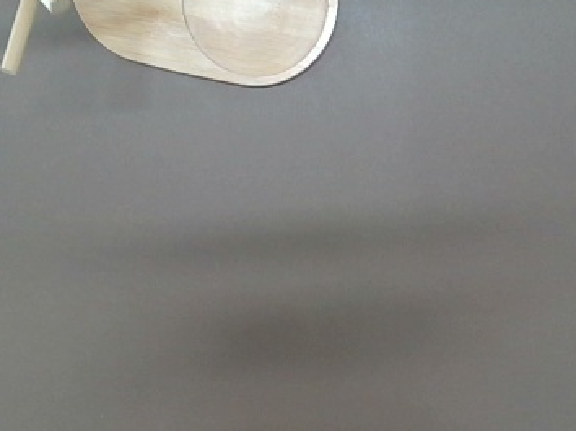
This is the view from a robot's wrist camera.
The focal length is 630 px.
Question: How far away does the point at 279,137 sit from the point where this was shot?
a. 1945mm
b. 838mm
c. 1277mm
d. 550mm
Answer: d

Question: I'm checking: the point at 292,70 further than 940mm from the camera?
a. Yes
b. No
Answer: b

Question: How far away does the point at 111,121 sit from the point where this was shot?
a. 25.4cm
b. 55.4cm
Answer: b

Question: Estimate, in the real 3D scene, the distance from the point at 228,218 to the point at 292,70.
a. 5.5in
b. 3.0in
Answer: a

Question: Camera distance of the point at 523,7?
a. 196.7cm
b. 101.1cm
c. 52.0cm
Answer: c

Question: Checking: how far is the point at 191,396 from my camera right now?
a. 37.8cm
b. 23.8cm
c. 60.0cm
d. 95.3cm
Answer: c

